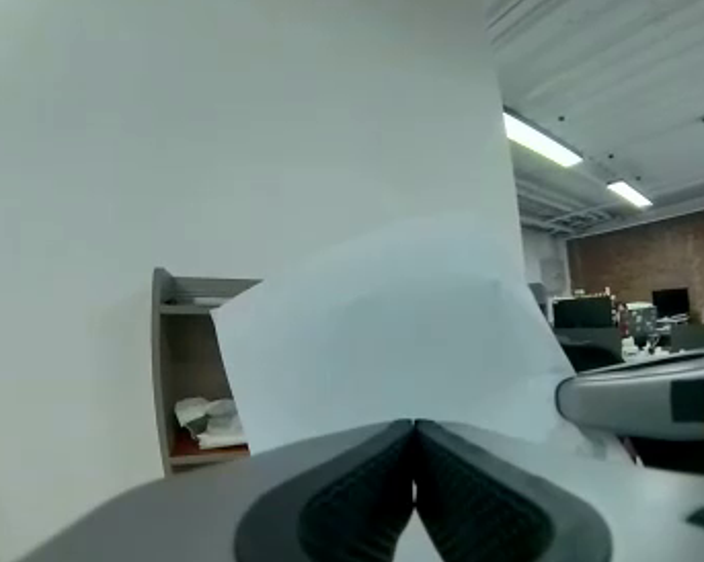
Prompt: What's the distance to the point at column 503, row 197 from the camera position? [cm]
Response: 91.7

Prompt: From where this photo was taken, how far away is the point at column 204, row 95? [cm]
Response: 59.5

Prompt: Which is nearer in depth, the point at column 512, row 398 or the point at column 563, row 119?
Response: point at column 512, row 398

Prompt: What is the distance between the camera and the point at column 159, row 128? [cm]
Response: 55.7

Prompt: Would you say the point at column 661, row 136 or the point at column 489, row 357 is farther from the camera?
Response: point at column 661, row 136

